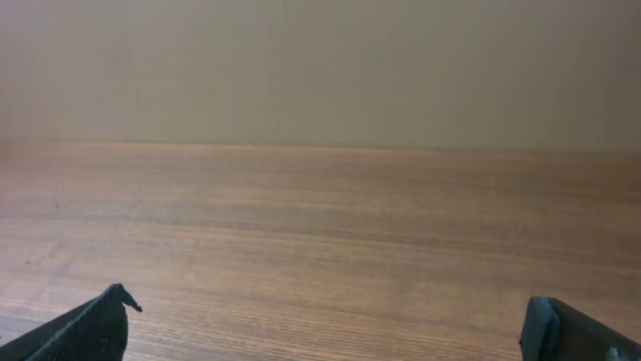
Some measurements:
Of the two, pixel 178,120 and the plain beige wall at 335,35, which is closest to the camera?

the plain beige wall at 335,35

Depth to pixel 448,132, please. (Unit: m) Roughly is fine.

0.60 m

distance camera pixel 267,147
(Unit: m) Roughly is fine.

0.67 m

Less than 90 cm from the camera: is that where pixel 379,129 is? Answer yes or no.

yes

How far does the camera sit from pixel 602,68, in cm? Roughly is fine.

51 cm

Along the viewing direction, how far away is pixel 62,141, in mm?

774 mm

